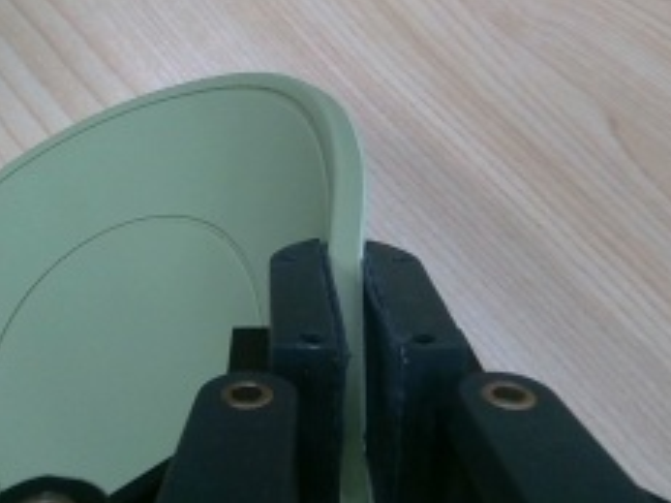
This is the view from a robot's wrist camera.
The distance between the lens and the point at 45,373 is 6.1 inches.
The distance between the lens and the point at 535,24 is 8.3 inches.
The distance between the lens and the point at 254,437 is 2.5 inches.
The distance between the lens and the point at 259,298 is 5.7 inches.
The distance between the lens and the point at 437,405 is 3.0 inches.
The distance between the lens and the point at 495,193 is 7.4 inches.
